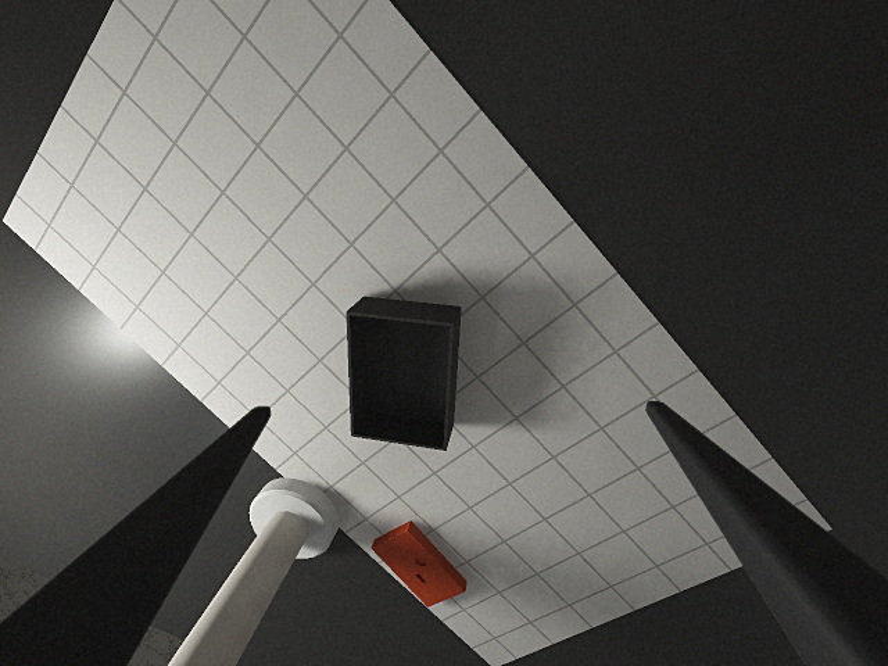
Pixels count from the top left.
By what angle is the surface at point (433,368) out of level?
0 degrees.
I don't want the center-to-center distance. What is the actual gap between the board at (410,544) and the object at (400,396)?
11.9 centimetres.
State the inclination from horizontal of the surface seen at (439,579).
0 degrees.
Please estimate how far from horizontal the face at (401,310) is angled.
90 degrees.
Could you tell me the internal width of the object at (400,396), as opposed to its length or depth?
7.6 centimetres.
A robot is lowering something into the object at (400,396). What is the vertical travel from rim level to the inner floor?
3.6 centimetres.
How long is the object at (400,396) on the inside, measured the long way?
10.6 centimetres.
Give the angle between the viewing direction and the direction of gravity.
24 degrees.
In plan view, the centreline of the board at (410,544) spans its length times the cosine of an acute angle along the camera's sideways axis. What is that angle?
51 degrees.
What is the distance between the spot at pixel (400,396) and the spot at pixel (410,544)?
16.1 centimetres.
